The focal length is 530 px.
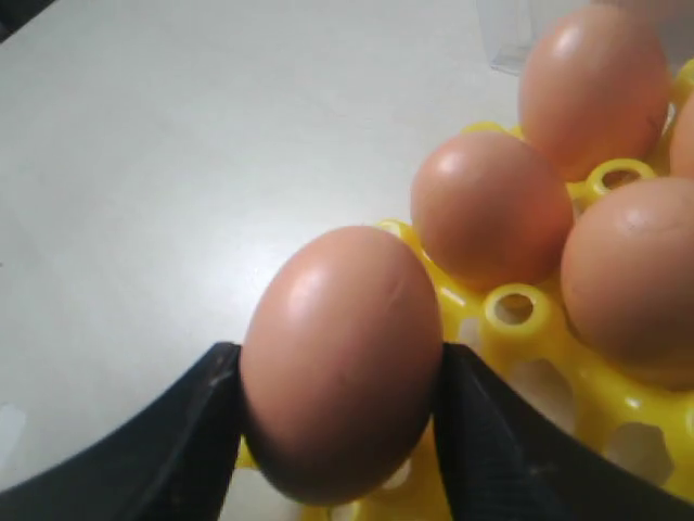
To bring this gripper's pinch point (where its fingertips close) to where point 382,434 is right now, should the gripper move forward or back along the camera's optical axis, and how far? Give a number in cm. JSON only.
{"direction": "back", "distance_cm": 2.2}

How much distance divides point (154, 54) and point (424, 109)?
26.3 cm

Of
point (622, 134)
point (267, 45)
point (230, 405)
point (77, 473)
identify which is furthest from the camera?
point (267, 45)

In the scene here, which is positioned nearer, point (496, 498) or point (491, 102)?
point (496, 498)

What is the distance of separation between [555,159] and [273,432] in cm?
11.5

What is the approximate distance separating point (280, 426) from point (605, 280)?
73 millimetres

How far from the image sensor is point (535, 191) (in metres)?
0.13

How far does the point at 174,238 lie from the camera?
284 mm

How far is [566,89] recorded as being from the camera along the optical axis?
15.3 centimetres

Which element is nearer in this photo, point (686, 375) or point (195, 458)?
point (195, 458)

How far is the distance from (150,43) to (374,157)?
281 mm

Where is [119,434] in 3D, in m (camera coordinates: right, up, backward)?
(-0.033, -0.029, -0.079)

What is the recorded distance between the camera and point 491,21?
251 millimetres

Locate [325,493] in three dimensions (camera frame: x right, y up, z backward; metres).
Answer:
(-0.004, -0.048, -0.101)

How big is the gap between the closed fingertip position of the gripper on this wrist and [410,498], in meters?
0.04

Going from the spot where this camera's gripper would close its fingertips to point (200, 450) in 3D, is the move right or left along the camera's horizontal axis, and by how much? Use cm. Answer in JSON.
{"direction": "left", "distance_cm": 2.3}

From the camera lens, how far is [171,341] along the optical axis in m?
0.24

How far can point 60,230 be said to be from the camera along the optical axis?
1.080ft

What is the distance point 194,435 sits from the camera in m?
0.08

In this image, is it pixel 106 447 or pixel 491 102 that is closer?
pixel 106 447

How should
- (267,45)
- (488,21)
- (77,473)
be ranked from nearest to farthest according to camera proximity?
(77,473), (488,21), (267,45)

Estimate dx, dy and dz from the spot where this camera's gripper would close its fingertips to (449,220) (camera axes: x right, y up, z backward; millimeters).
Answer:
(27, 36, -16)

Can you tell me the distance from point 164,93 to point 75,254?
138 millimetres

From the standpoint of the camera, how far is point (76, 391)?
0.802ft

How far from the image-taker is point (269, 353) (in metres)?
0.10

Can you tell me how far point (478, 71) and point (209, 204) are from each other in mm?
156

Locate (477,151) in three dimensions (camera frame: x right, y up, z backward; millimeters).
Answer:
(34, 22, -136)
